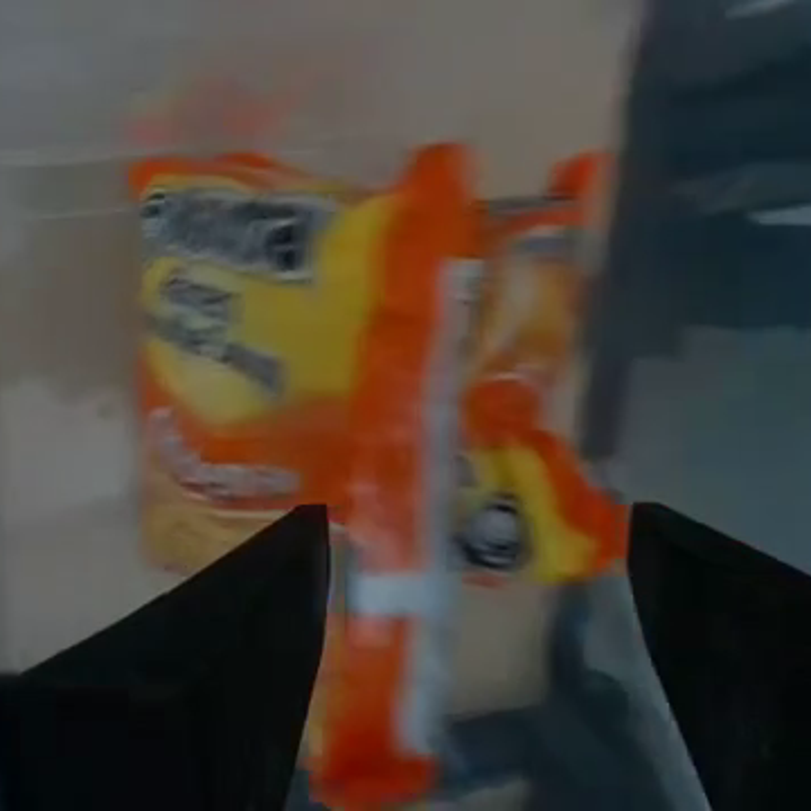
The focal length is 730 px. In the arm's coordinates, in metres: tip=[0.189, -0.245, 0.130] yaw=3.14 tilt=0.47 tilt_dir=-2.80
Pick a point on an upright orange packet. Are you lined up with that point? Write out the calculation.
Upright orange packet: pixel (399, 487)
Going straight down, the gripper lands at: (429, 501)
Gap right in the picture ≈ -0.005 m
Gap up in the picture ≈ 0.003 m
Picture right, in the arm's axes = (cos(yaw), sin(yaw)) = (cos(3.14), sin(3.14)) = (-1.000, 0.002)
Picture up, in the arm's axes = (-sin(yaw), cos(yaw)) = (-0.002, -1.000)
Move = gap right · picture right + gap up · picture up = -0.005 · (-1.000, 0.002) + 0.003 · (-0.002, -1.000) = (0.005, -0.003) m
Goal = tip + move = (0.189, -0.245) + (0.005, -0.003) = (0.194, -0.248) m
Distance to move = √(0.005² + (-0.003)²) = 0.006 m
Lined up (within 0.02 m)? 0.006 < 0.02, so yes
